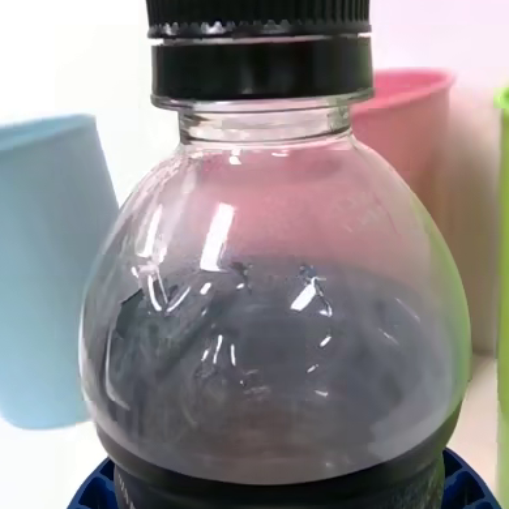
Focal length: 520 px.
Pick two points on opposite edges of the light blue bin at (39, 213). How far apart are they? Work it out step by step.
Physical span ~ 26.5 cm
Opposite edges: (44, 120), (44, 427)
Span in the image = 427 - 120 = 307 px
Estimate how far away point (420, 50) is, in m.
0.34
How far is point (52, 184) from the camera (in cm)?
34.9
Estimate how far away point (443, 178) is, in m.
0.29
